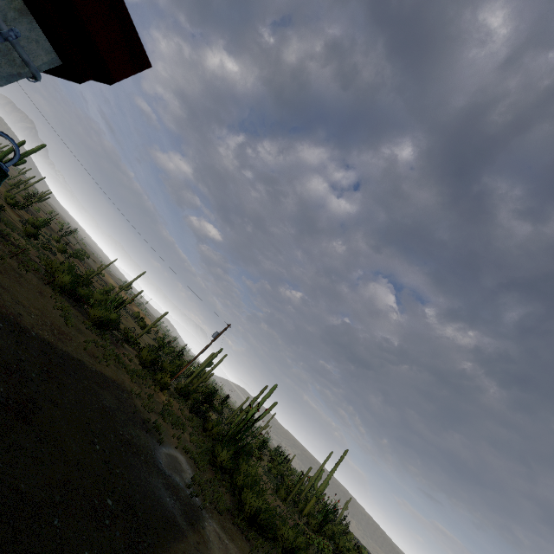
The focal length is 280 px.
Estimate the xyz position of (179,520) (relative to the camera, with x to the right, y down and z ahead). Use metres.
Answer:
(-3.39, 8.49, 9.65)

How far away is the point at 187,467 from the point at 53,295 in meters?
13.0

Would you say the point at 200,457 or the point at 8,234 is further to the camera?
the point at 8,234

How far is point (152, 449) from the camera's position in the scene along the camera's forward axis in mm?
12594

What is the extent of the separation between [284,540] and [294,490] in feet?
62.1

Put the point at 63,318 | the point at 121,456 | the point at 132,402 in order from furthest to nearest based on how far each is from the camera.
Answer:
the point at 63,318
the point at 132,402
the point at 121,456

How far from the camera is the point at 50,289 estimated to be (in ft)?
61.0

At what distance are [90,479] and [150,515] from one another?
243 cm

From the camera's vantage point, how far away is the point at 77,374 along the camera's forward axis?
11898mm

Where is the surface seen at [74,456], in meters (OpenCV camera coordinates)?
(-5.46, 4.83, 7.45)

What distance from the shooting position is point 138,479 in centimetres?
938

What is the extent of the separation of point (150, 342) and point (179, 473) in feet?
164

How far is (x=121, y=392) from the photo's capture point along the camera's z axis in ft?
50.2

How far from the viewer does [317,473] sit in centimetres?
5619

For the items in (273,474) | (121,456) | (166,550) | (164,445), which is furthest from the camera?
(273,474)

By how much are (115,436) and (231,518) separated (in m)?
8.63

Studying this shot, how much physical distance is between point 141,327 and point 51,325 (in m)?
54.8

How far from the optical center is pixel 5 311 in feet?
34.6

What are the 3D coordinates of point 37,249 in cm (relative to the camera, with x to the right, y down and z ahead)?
(-2803, -319, 3244)

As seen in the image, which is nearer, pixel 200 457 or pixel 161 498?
pixel 161 498

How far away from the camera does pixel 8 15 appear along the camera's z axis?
815mm

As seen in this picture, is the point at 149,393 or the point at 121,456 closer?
the point at 121,456

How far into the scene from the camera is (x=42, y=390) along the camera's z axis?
854cm
